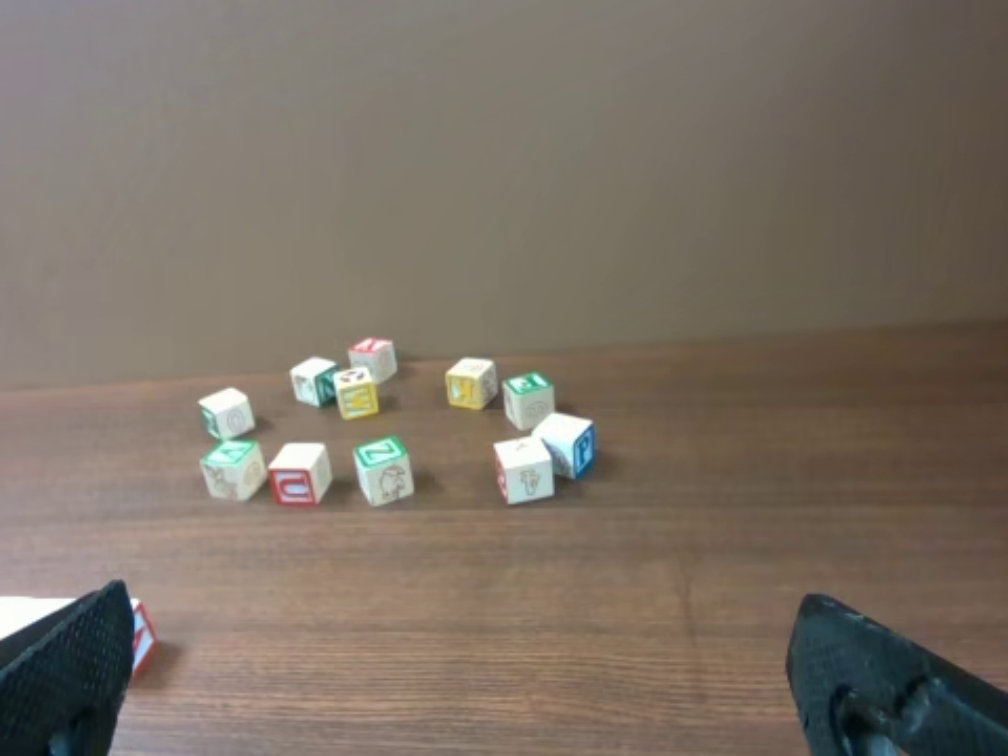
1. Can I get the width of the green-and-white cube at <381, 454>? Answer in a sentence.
Measured across, the green-and-white cube at <381, 454> comes to 0.035 m.
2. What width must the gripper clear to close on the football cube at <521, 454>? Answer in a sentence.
To fit around the football cube at <521, 454>, the fingers should spread 0.032 m.
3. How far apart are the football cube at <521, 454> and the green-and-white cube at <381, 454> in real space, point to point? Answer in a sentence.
Measured point to point, the football cube at <521, 454> and the green-and-white cube at <381, 454> are 0.091 m apart.
